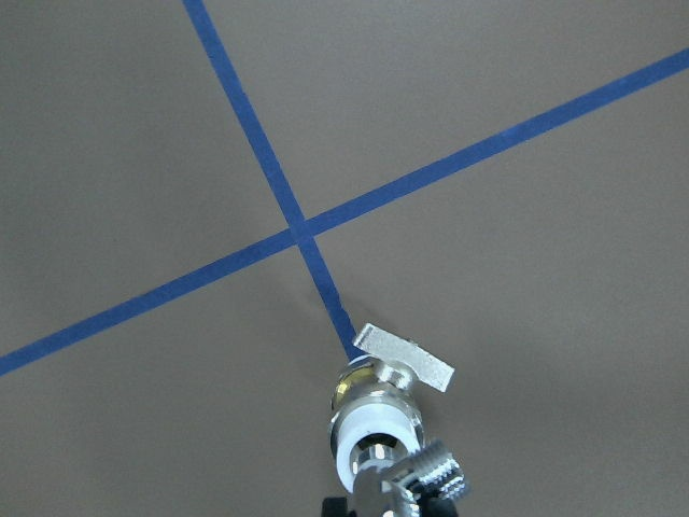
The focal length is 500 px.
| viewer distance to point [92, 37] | 0.274 metres |
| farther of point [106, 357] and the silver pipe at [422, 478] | point [106, 357] |
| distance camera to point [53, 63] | 0.276 metres |
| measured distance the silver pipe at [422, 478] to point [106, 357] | 0.207 metres |
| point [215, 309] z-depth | 0.283 metres |
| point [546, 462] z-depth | 0.283 metres |
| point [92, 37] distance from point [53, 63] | 0.026 metres |
